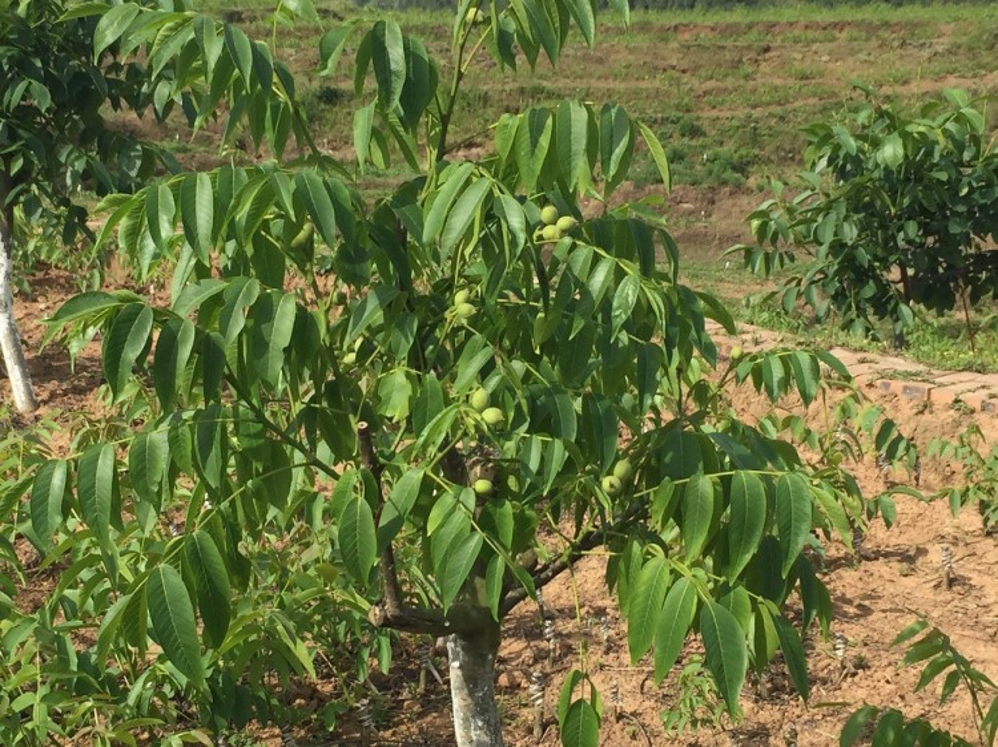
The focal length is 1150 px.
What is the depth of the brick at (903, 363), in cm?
511.1
